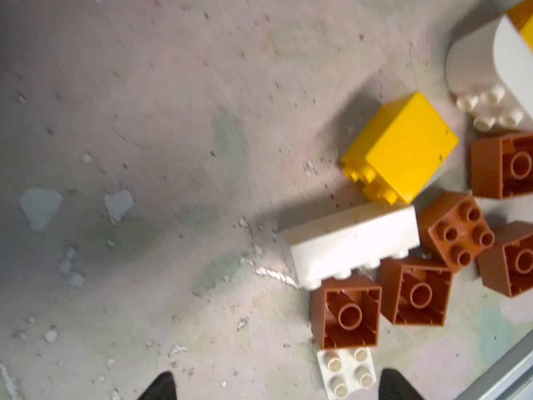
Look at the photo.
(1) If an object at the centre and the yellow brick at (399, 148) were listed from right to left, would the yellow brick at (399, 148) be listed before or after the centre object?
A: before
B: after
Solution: A
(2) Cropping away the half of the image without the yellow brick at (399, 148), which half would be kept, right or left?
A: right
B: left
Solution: A
